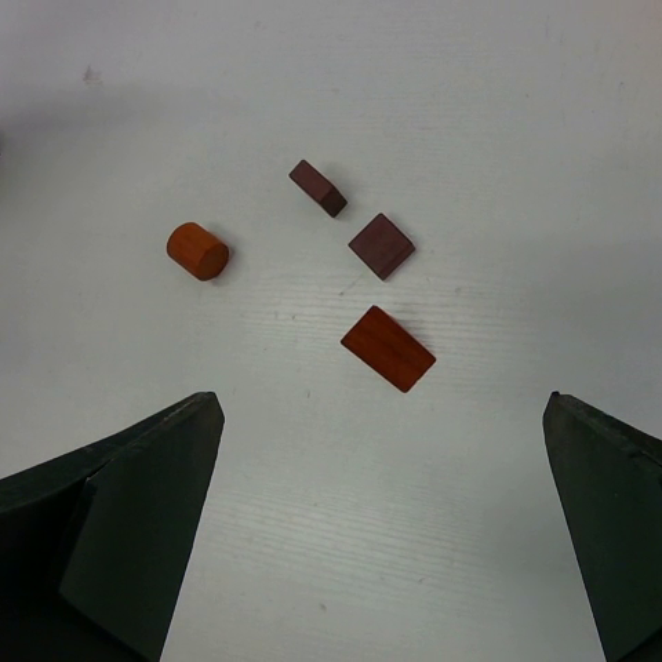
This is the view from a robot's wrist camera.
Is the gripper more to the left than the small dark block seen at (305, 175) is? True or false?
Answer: False.
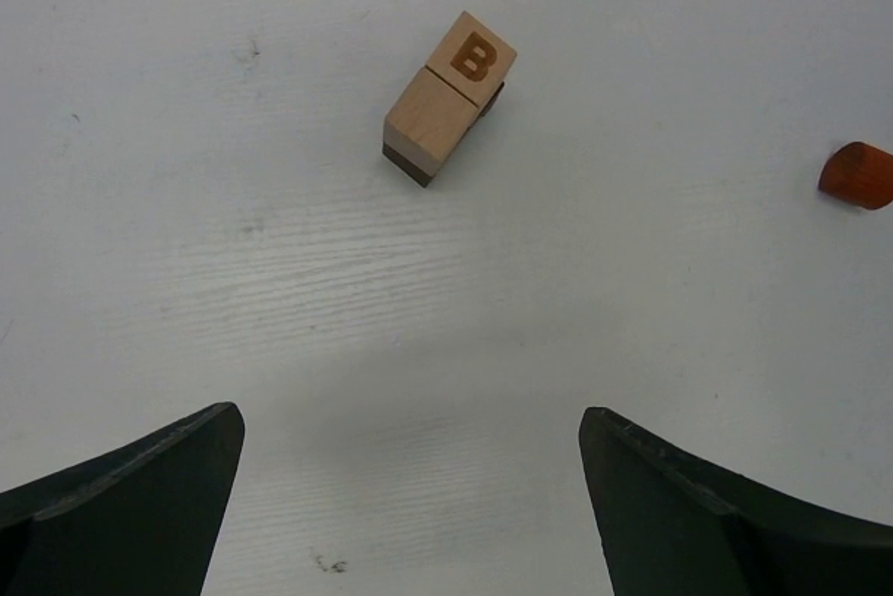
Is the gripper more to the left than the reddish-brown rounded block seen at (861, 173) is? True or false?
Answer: True.
